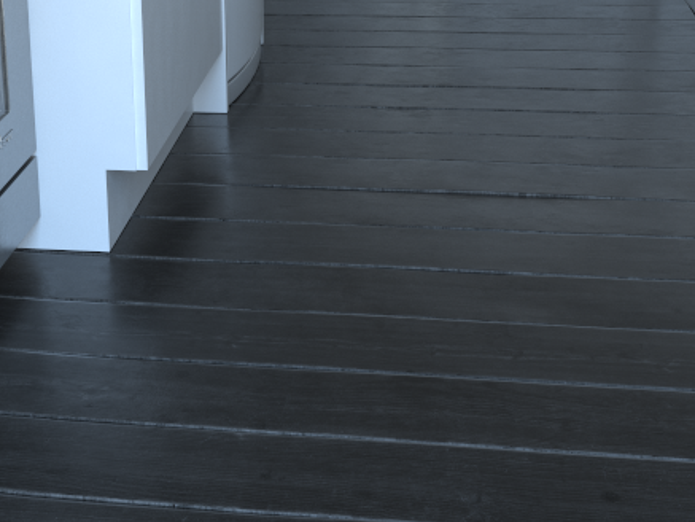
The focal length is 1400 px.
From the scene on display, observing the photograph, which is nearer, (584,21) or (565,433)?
(565,433)

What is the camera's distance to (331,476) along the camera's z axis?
1.68m

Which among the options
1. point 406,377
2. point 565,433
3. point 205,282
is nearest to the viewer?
point 565,433

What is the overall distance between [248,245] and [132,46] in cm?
39

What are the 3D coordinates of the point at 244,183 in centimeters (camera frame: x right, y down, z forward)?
(-19, -14, 259)

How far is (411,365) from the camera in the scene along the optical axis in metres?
1.94

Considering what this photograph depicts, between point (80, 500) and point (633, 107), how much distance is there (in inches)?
70.7

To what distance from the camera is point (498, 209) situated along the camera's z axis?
8.15 feet

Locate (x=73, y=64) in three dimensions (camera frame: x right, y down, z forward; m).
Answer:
(-0.43, -0.31, 2.16)

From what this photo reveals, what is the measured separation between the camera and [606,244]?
2.34 meters

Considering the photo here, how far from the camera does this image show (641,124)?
2.94 metres

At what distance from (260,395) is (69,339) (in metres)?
0.32

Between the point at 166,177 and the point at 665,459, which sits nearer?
the point at 665,459

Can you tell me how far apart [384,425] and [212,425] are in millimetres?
213

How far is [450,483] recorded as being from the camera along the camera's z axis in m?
1.68

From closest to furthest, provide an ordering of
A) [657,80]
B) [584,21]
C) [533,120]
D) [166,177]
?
[166,177], [533,120], [657,80], [584,21]

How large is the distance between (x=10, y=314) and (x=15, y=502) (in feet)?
1.66

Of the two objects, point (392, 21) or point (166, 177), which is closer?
point (166, 177)

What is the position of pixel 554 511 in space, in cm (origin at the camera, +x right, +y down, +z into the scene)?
(22, 27, 163)

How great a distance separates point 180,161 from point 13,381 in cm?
91

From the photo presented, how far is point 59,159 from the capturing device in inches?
87.6

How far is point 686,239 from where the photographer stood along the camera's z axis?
2.37 meters

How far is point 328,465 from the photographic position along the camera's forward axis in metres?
1.70
